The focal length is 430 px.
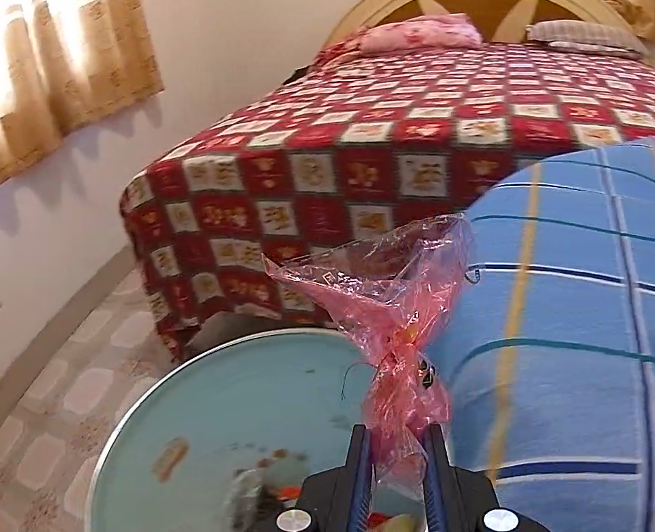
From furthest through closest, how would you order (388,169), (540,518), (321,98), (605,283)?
(321,98), (388,169), (605,283), (540,518)

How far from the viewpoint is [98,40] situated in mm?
1535

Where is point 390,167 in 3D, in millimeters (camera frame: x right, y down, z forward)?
(103, -168, 721)

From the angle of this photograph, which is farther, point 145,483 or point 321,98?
point 321,98

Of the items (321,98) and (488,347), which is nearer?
(488,347)

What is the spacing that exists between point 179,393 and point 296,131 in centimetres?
64.0

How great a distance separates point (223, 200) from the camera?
34.98 inches

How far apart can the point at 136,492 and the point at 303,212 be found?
644mm

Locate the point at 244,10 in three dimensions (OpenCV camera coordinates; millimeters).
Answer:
(-617, -1739, 2543)

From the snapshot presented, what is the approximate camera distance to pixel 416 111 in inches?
31.18

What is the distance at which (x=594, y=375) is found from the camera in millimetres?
189

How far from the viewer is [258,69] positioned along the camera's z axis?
9.017 feet

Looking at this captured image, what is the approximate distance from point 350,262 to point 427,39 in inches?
82.36

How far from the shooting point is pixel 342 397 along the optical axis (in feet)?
1.017

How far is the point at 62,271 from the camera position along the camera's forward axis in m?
1.563

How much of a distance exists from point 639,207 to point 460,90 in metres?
0.711

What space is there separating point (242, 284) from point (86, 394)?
0.737 metres

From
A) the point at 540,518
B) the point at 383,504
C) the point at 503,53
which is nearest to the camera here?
the point at 540,518

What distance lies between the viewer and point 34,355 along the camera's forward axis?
1390 millimetres

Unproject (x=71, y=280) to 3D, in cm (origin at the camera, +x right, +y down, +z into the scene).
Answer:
(-108.3, 1.8, 160.1)

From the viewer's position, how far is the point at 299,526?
0.069 metres

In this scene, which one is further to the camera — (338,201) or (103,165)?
(103,165)

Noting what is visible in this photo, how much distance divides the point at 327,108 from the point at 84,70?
4.129 ft
